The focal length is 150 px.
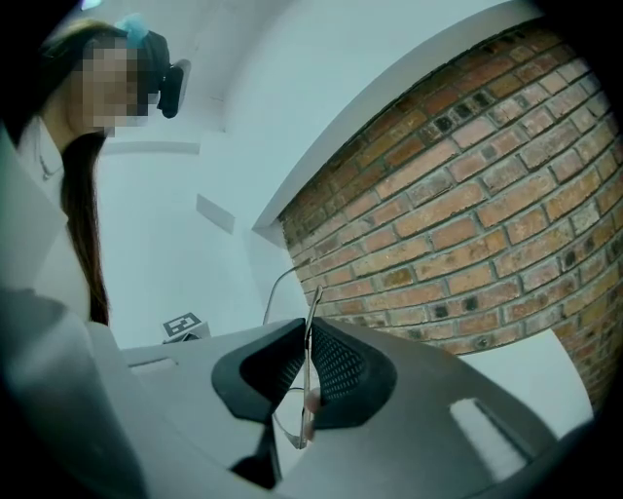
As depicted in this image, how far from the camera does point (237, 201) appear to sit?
2.151 feet

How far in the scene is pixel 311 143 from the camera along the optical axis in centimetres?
34.4

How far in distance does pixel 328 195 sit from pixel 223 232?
1.634ft

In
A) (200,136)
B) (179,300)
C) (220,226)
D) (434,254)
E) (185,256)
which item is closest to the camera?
(434,254)

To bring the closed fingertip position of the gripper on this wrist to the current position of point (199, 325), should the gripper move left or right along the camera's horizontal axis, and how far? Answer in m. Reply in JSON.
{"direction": "left", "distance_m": 0.154}

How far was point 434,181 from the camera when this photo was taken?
0.915 ft

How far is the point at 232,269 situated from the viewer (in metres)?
0.58

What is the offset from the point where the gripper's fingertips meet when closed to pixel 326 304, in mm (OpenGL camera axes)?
(67, -186, -478)

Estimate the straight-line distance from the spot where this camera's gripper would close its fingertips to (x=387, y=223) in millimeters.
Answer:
369

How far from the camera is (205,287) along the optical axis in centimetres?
50.7

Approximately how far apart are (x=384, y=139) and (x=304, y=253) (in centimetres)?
52.2

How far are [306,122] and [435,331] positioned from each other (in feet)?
2.22

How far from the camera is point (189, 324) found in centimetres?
16.2

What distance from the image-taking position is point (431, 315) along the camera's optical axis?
0.30 metres

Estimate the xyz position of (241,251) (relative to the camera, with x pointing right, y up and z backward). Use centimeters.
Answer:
(-31.9, -2.3, -63.2)

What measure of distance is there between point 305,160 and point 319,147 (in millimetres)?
56

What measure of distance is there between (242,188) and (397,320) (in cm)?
80.9

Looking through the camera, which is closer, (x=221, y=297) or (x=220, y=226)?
(x=221, y=297)

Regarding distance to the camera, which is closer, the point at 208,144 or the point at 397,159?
the point at 397,159

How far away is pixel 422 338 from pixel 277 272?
61.3 cm

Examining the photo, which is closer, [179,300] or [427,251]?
[427,251]

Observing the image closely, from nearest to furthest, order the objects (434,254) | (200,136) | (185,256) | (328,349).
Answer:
1. (328,349)
2. (434,254)
3. (185,256)
4. (200,136)

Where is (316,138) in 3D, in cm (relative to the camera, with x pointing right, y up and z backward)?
(1.3, 28.1, -33.2)

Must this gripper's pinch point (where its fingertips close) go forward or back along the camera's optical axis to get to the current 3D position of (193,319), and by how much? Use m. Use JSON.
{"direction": "forward", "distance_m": 0.069}

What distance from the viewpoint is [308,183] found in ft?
1.91

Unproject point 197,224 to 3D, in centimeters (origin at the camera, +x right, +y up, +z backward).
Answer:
(-52.9, 10.2, -57.2)

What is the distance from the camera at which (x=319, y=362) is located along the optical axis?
8.7cm
